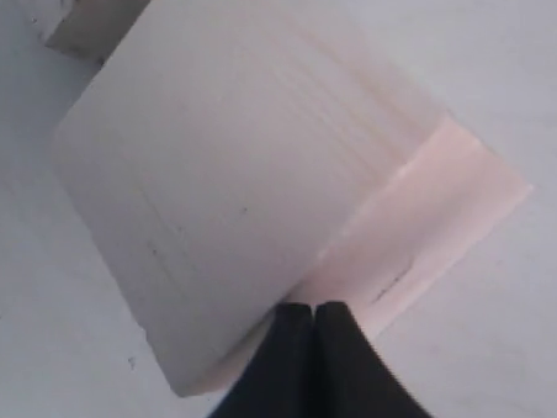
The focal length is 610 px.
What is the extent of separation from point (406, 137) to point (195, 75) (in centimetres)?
5.6

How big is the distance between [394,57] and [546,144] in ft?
0.191

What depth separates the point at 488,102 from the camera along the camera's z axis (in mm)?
183

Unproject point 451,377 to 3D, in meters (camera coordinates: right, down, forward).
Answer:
(0.051, 0.050, 0.181)

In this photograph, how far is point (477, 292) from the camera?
0.588 ft

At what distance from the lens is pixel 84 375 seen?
263mm

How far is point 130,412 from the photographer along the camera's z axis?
247mm

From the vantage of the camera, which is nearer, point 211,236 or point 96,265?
point 211,236

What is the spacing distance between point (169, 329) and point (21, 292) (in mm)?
177

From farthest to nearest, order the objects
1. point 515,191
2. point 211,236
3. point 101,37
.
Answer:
point 101,37 → point 515,191 → point 211,236

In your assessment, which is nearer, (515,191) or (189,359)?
(189,359)

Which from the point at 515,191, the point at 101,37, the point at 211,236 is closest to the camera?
the point at 211,236

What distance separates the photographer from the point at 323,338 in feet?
0.328

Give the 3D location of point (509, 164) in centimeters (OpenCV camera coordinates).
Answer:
(6.9, -1.3, 17.8)

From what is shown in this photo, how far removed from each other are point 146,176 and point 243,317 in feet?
0.145

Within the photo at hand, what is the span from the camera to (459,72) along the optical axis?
18.9cm

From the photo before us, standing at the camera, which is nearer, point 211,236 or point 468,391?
point 211,236

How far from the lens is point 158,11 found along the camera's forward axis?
0.506 ft

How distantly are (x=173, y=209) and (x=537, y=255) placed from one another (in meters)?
0.103

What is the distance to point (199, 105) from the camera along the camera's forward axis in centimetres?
14.2

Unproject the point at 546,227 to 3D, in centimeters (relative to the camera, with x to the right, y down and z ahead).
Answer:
(7.6, 0.5, 17.1)

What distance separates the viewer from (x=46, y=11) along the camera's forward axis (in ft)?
0.794

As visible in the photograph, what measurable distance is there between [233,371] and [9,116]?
0.229 meters
